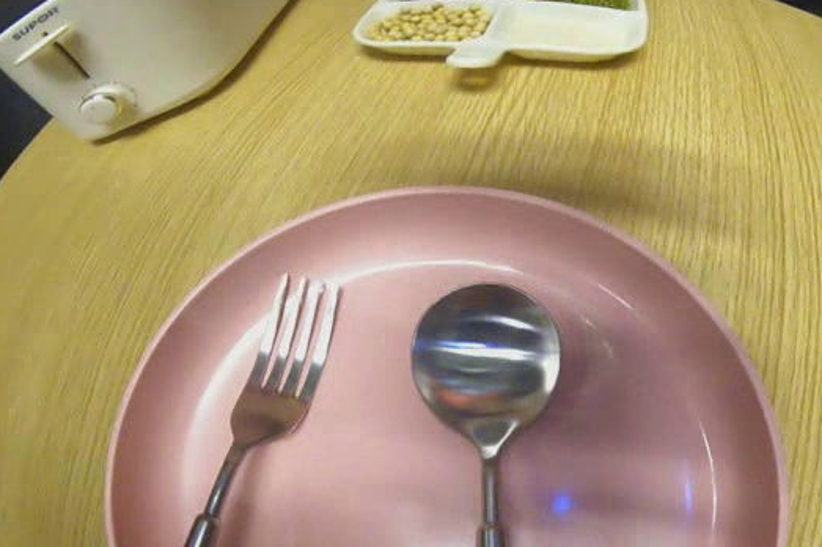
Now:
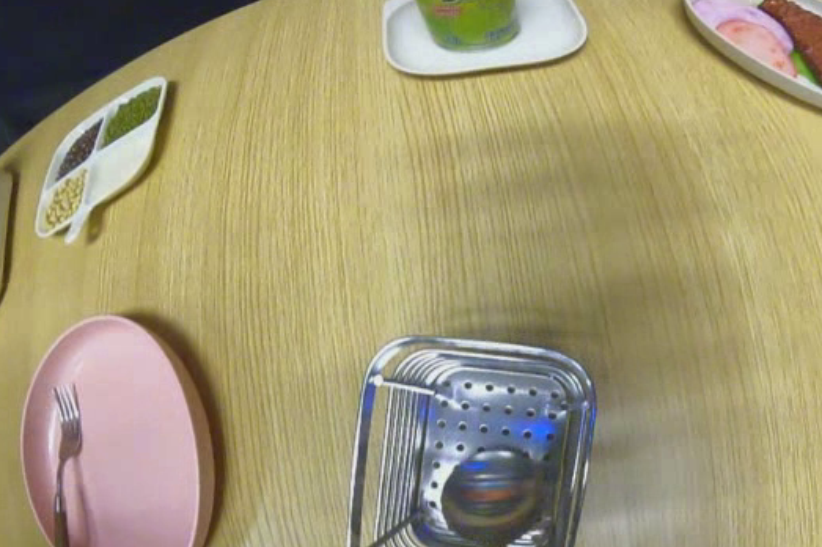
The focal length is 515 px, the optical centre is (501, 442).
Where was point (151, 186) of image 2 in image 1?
[619, 77]
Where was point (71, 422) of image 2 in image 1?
[304, 373]
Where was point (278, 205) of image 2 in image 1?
out of view
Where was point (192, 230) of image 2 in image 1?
[726, 187]
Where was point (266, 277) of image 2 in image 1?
out of view
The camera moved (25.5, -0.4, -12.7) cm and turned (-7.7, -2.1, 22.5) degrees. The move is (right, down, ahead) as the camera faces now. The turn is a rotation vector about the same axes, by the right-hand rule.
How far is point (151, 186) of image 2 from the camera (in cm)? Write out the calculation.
Same point in image 1: (619, 77)
Lens distortion: too large to triangulate
Estimated depth ≈ 28.5 cm
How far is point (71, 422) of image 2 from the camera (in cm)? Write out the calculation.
Same point in image 1: (304, 373)
Lens distortion: too large to triangulate
Estimated depth ≈ 28.9 cm
